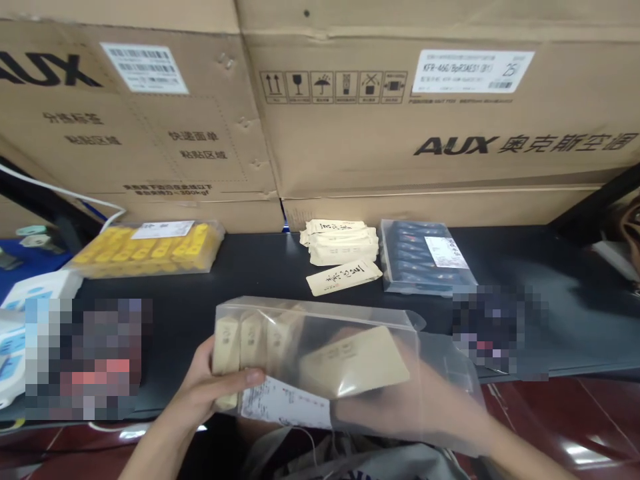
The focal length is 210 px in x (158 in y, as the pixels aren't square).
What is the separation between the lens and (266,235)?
0.517 m

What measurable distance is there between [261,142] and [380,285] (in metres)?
0.377

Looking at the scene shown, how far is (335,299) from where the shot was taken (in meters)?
0.369

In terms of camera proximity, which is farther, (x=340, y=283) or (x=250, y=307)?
(x=340, y=283)

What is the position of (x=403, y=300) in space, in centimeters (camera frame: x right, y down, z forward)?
(14.7, 14.1, 35.8)

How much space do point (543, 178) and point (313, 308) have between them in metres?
0.557

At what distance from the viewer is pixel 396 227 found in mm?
453

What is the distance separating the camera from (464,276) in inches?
13.84

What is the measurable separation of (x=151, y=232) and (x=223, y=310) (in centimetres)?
33.4

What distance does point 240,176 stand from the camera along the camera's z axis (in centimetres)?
38.2

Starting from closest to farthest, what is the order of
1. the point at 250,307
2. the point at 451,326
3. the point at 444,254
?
1. the point at 250,307
2. the point at 451,326
3. the point at 444,254

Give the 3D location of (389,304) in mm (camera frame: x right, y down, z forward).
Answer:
(120, 147, 351)

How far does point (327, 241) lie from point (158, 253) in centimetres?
31.0

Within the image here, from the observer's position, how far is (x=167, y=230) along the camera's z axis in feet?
1.485

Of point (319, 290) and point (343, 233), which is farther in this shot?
point (343, 233)

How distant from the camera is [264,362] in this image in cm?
22.4

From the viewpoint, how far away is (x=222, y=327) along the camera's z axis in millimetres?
238

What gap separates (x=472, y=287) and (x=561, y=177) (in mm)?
367

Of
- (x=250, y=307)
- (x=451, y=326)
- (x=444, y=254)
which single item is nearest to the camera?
(x=250, y=307)

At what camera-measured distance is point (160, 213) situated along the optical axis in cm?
45.9

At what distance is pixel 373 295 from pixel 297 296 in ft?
0.450

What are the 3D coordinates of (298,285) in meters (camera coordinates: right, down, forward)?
(-0.038, 0.114, 0.397)
